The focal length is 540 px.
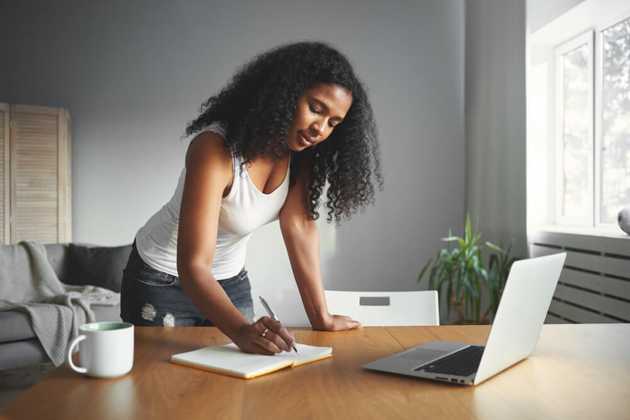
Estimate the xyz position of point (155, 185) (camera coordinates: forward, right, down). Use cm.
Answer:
(436, -128, -20)

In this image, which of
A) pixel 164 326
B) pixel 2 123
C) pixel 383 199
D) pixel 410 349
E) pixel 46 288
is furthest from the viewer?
pixel 383 199

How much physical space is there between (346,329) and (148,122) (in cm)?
358

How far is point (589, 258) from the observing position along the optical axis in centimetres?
274

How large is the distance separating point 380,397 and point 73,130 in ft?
13.5

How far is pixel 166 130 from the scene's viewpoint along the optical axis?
438cm

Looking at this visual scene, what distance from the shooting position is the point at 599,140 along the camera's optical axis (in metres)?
3.20

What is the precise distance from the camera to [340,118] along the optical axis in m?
1.22

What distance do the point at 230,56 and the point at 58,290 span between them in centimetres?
229

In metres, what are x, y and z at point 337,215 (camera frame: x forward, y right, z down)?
(1.47, 0.06, 0.01)

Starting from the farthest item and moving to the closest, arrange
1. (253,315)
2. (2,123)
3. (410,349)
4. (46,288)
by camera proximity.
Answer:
1. (2,123)
2. (46,288)
3. (253,315)
4. (410,349)

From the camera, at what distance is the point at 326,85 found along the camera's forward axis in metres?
1.20

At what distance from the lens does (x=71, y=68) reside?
428 cm

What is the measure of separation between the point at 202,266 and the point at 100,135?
3.62 m

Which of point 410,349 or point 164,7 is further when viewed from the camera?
point 164,7

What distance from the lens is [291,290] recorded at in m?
4.44

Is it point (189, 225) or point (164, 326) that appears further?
point (164, 326)

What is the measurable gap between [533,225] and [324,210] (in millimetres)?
1654

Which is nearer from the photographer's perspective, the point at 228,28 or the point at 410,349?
the point at 410,349

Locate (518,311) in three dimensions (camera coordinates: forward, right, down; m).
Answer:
(0.84, 0.31, 0.16)

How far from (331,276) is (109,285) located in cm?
178

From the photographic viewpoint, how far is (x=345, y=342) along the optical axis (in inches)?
43.0

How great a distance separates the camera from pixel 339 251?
14.7ft
